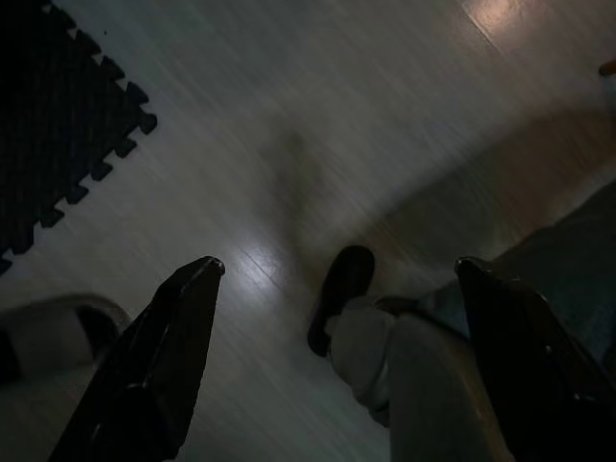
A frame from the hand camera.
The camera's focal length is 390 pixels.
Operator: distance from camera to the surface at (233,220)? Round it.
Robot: About 60 cm.
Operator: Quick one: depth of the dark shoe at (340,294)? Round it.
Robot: About 58 cm.
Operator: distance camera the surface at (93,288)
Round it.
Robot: About 59 cm.
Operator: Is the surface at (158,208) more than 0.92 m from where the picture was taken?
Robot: No.
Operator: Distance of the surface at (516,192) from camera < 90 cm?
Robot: Yes.
